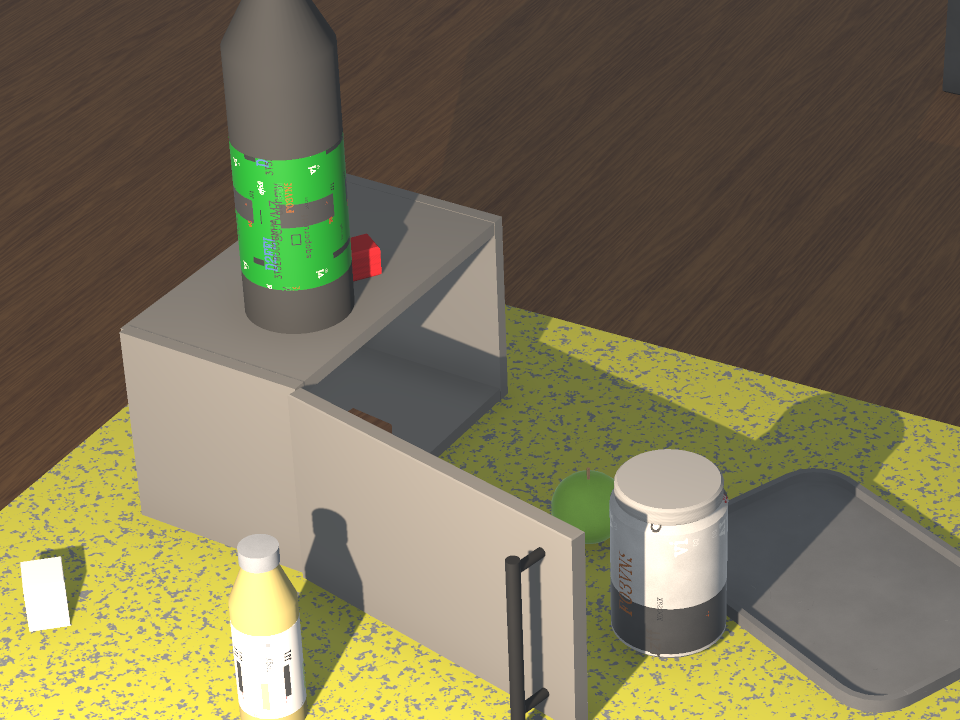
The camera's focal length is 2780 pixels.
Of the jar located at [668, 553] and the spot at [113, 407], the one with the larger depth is the spot at [113, 407].
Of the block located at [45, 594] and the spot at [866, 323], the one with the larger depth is the spot at [866, 323].
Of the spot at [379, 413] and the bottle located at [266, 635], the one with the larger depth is the spot at [379, 413].
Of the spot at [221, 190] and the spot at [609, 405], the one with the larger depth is the spot at [221, 190].
